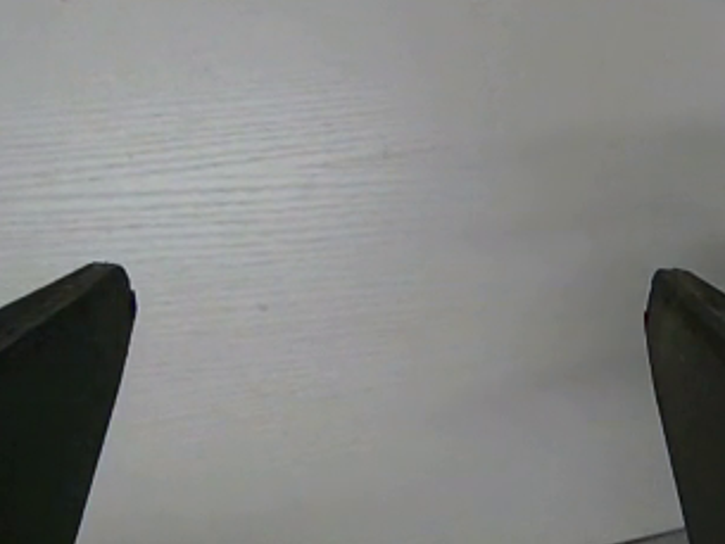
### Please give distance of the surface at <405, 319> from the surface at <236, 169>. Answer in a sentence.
The vector from the surface at <405, 319> to the surface at <236, 169> has a length of 4.2 in.

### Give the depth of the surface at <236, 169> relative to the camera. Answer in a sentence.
The camera sees the surface at <236, 169> at a depth of 17.5 in.

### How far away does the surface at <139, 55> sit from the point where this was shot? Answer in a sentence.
The surface at <139, 55> sits 17.6 in from the camera.

